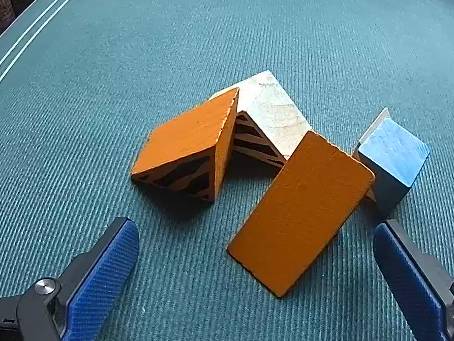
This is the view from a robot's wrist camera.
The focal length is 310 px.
Does the orange slab at [314, 193] measure less than 1.3 centimeters in width?
=> no
which way does the orange slab at [314, 193] need to move to get to the blue cube at [396, 156]? left or right?
=> right
